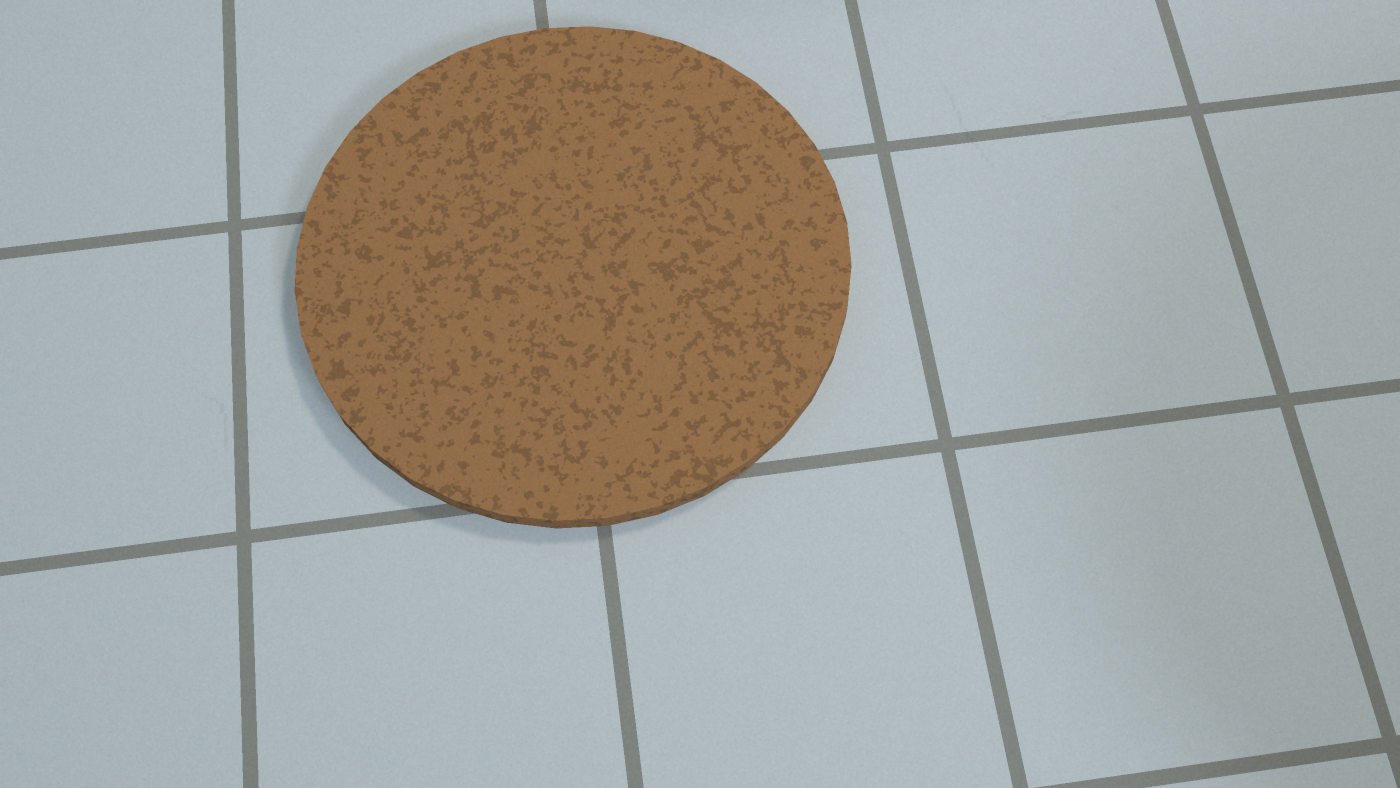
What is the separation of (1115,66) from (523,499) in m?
0.136

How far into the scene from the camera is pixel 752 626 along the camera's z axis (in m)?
0.251

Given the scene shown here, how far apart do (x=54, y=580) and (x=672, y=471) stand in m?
0.101

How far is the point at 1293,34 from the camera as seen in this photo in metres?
0.296

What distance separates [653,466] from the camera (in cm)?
25.8

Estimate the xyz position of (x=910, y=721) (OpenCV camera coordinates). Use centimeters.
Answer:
(3.3, 5.1, 24.5)

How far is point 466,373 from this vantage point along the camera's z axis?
0.866 ft

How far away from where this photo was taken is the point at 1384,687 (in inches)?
9.75

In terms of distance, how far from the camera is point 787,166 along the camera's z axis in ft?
0.918

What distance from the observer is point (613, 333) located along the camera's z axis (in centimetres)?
26.7

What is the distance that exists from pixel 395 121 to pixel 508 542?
81 mm

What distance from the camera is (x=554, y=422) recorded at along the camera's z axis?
0.855 ft

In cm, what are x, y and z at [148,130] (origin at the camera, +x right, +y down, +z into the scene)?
(-10.0, -4.8, 28.7)

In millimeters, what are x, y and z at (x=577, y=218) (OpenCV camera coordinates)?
(-21, -31, 276)

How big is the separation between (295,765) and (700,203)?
115mm

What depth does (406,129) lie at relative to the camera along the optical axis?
283 millimetres

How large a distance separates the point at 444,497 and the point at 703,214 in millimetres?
67

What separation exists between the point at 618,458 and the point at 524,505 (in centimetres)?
1.7
